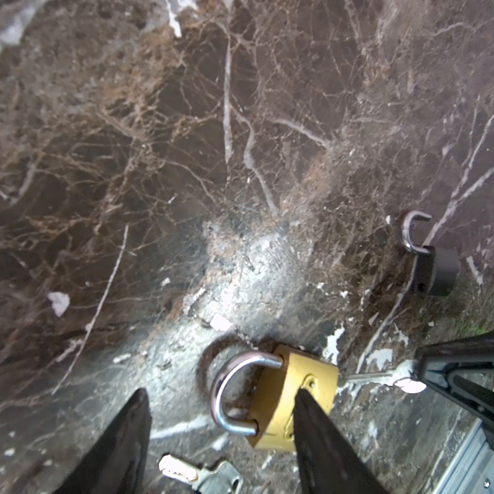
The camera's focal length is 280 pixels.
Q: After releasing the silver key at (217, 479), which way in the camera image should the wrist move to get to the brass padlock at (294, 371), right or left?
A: right
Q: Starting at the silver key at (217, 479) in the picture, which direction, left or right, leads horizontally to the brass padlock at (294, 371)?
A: right
